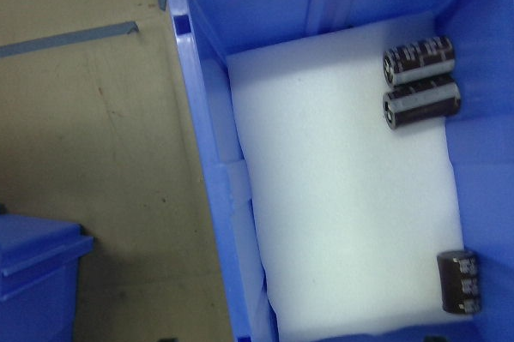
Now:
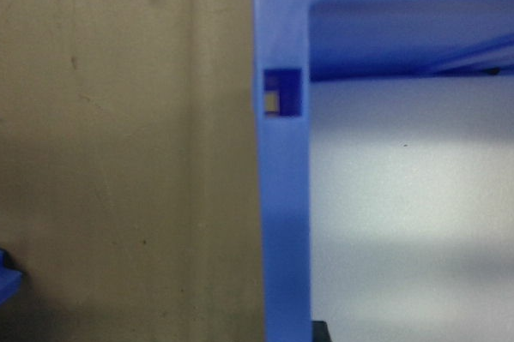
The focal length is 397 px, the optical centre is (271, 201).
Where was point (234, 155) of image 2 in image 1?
hidden
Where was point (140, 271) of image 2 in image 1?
[165, 222]
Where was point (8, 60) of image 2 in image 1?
[61, 99]
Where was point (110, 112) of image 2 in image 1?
[127, 117]
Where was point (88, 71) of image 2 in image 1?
[110, 94]
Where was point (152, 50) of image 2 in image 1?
[146, 71]
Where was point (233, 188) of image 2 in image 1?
hidden
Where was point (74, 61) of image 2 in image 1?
[100, 90]
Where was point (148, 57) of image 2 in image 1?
[144, 76]
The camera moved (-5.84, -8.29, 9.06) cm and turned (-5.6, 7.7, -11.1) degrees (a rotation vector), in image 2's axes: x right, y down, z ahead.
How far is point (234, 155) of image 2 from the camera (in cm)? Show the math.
In image 1: hidden, so can't triangulate
Depth by eye ≈ 24.1 cm
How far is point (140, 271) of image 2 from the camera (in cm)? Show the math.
In image 1: (165, 222)
Lens distortion: small
With the camera's turn undone = (165, 222) rotated by (5.6, -7.7, 11.1) degrees = (107, 156)
Shift in y = 156 - 271 = -115 px
Pixels from centre = 156 - 201 = -45 px
Depth = (focal length * move down - pixels from centre * move ahead) / shift = (397 * (-8.29) - (-45) * 9.06) / (-115) = (-3291.13 - (-407.7)) / (-115) = -2883.43 / (-115) = 25.1 cm
